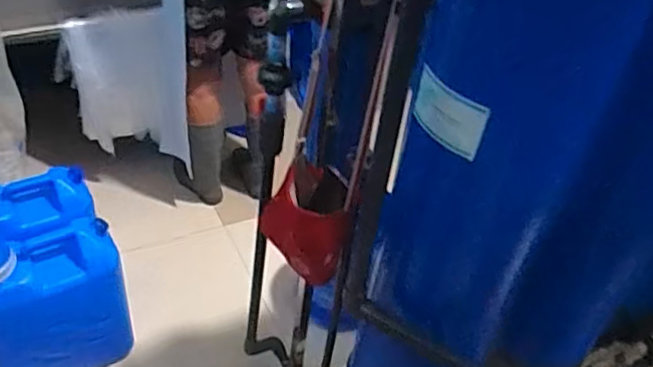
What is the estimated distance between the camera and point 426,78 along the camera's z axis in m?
0.847

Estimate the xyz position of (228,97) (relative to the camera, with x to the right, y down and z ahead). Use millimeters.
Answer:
(-285, -248, 1744)

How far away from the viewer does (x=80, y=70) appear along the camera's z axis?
5.729 ft

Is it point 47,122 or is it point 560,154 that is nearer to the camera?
point 560,154

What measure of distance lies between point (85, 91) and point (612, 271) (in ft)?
4.974

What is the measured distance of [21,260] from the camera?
4.281ft

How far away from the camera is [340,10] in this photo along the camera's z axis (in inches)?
37.24

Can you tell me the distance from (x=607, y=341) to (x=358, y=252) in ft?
3.491

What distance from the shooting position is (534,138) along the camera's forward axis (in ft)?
2.998

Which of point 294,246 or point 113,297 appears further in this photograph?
point 113,297

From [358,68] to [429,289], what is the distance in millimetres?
394

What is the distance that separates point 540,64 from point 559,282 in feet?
2.040

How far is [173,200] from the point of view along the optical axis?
2069mm

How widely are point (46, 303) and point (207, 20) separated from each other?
0.768 m

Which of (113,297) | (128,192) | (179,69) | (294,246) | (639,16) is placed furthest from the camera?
(128,192)

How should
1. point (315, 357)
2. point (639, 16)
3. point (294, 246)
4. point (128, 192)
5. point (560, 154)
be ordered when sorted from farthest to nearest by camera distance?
point (128, 192) → point (315, 357) → point (294, 246) → point (560, 154) → point (639, 16)

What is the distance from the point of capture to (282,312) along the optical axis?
1.685 meters

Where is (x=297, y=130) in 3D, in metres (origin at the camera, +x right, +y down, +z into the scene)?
(-0.050, -0.091, 1.038)

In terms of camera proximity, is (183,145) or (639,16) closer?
(639,16)

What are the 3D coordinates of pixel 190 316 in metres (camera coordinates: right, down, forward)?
(-0.390, 0.380, 1.721)

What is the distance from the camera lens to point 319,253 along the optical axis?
1102 mm

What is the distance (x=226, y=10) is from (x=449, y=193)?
821 millimetres

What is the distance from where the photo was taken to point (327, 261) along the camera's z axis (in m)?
1.106
